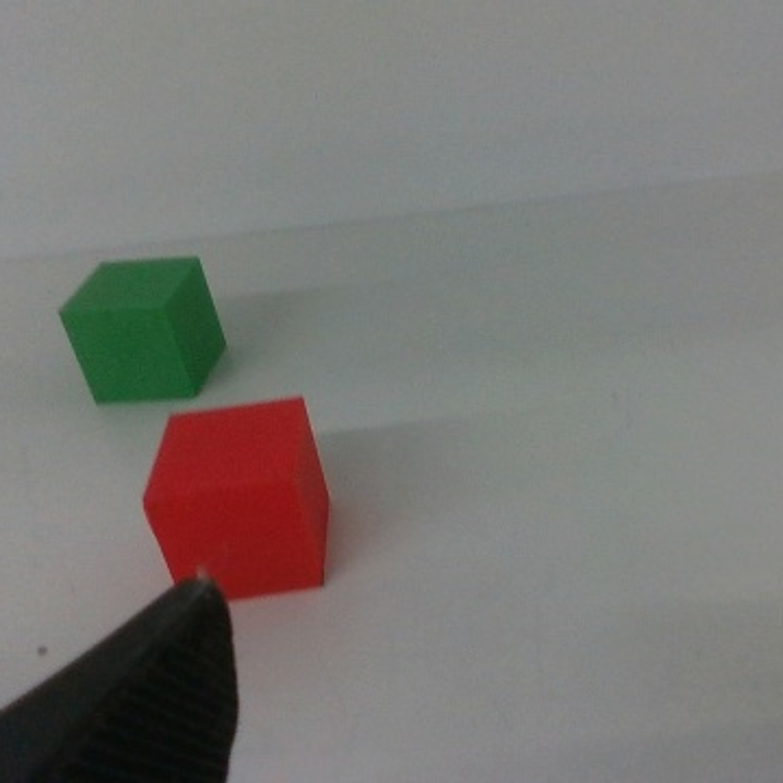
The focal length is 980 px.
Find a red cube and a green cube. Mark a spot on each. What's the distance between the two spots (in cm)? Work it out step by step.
Red cube: pixel (238, 499), depth: about 32.0 cm
Green cube: pixel (140, 329), depth: about 44.8 cm
Gap in the image plane: about 9.8 cm
Depth gap = 44.8 - 32.0 = 12.8 cm
Total distance = sqrt(gap in the image plane^2 + depth gap^2) = sqrt(9.8^2 + 12.8^2) = 16.1 cm
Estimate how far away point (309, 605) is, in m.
0.335
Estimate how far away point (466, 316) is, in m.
0.502
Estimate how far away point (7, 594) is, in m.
0.352
